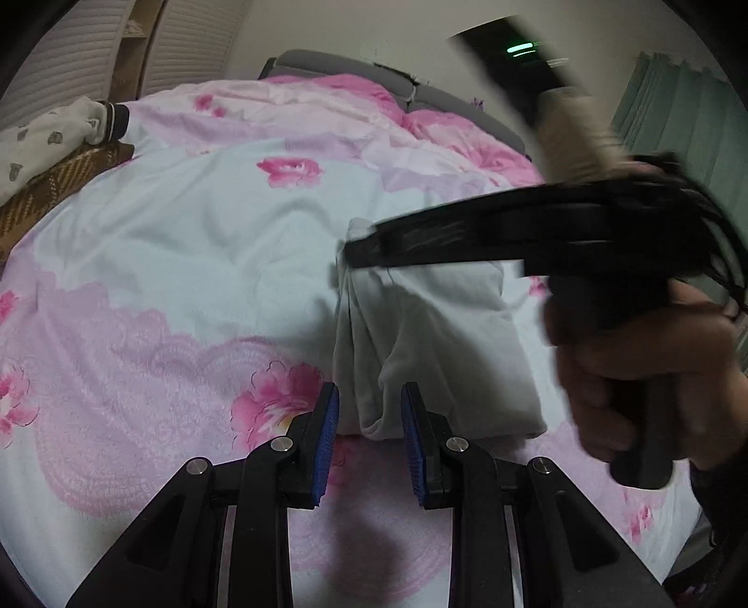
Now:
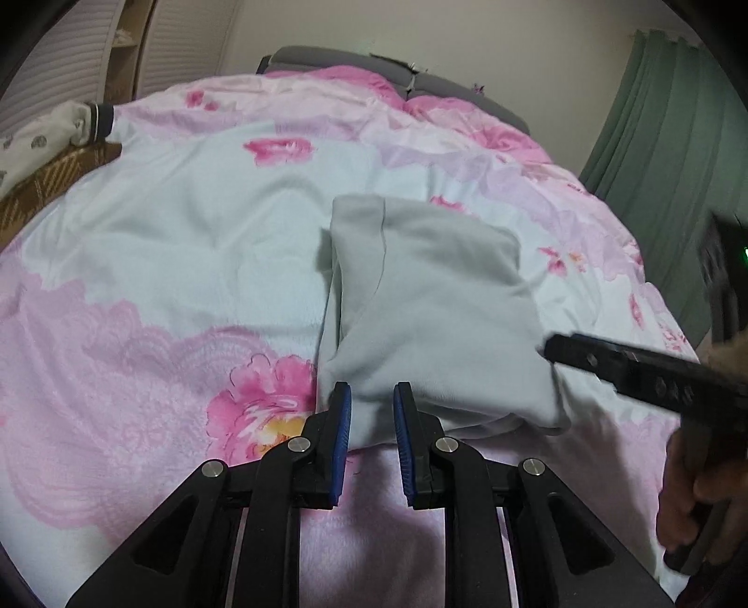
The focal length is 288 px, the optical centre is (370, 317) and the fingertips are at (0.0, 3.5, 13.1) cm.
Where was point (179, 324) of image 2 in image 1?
[206, 333]
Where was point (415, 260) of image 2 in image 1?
[414, 284]
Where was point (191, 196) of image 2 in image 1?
[209, 211]
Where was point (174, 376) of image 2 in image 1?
[200, 379]
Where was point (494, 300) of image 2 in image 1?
[481, 321]
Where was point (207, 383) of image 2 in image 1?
[231, 385]
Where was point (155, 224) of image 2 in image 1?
[175, 236]
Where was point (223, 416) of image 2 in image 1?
[245, 414]
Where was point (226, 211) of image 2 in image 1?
[243, 229]
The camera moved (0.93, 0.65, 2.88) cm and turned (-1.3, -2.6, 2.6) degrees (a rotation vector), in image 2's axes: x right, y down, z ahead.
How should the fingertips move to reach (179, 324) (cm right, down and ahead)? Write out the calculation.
In image 1: (206, 333)
Lens distortion: too large to triangulate
Depth ≈ 12.6 cm
Right of the camera ≈ -9.9 cm
Down from the camera ≈ 0.4 cm
From the fingertips = (right, down, depth) - fingertips = (-9.9, 0.4, 12.6) - (0.0, 3.5, 13.1) = (-9.9, -3.1, -0.5) cm
Between the fingers? no
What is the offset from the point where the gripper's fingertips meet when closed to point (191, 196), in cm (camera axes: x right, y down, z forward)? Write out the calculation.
In image 1: (209, 211)
Lens distortion: too large to triangulate
Depth ≈ 17.3 cm
Right of the camera ≈ -13.6 cm
Down from the camera ≈ -9.2 cm
From the fingertips = (right, down, depth) - fingertips = (-13.6, -9.2, 17.3) - (0.0, 3.5, 13.1) = (-13.6, -12.7, 4.2) cm
Between the fingers? no
